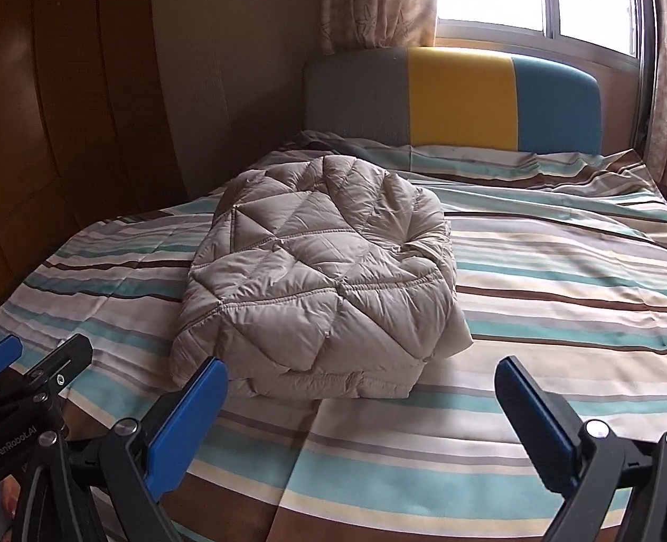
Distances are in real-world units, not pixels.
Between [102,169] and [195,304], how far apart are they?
1426mm

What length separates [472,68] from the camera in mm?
877

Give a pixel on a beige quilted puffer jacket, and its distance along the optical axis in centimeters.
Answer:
(323,281), 28.5 centimeters

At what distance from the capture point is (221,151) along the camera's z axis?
1.635m

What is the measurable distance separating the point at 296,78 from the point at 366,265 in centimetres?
134.6

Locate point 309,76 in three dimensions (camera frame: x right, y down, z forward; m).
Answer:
(-0.103, -0.718, 1.057)

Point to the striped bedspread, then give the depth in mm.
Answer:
(571,297), 366 mm

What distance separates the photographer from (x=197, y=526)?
0.623 feet

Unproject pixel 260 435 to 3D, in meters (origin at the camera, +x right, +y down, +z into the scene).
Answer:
(-0.069, 0.148, 0.265)

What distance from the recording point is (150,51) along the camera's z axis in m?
1.302

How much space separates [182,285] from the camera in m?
0.480

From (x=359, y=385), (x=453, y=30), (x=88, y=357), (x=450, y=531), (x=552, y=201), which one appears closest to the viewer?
(x=88, y=357)

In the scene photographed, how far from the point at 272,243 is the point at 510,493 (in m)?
0.318

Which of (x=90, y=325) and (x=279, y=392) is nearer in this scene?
(x=279, y=392)

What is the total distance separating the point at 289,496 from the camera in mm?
212

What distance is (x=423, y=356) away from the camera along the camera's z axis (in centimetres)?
27.1

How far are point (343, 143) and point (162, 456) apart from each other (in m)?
1.090

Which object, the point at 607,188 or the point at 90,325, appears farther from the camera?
the point at 607,188

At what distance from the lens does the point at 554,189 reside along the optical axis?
2.621 feet
